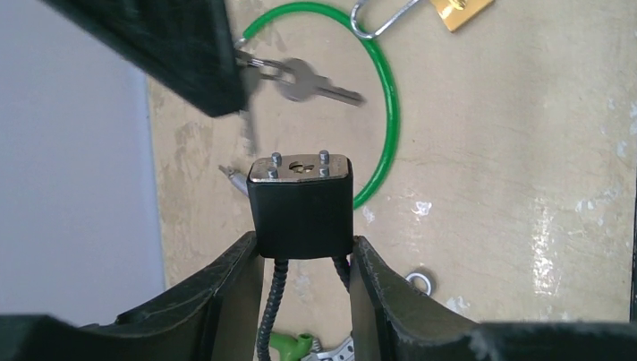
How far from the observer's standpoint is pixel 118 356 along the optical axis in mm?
45

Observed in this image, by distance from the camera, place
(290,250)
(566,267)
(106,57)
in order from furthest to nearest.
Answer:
(106,57) > (566,267) > (290,250)

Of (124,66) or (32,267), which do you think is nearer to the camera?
(32,267)

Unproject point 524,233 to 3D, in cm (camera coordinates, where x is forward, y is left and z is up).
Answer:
(35.3, -19.3, -4.9)

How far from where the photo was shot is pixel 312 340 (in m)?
0.519

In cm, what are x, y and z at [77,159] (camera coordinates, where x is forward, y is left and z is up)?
(65.1, 40.6, 3.5)

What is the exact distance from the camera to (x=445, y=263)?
1.324 ft

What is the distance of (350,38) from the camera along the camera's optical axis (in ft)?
1.435

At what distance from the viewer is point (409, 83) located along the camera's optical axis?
40.2 cm

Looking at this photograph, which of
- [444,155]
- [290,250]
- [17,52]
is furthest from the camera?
[17,52]

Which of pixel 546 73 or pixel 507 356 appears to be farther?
pixel 546 73

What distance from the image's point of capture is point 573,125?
1.047 feet

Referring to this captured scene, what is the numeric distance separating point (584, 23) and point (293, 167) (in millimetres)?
316

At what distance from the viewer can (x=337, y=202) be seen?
4.73 inches

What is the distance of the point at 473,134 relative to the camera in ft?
1.213

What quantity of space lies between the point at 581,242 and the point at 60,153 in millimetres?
725

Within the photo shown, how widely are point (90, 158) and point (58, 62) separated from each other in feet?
0.527

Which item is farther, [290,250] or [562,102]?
[562,102]

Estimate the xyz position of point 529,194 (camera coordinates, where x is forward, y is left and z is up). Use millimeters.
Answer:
(346, -193, -13)

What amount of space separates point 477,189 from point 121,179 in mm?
618

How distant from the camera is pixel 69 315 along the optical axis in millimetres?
651

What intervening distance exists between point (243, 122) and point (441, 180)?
0.983ft

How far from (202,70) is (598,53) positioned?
0.333m
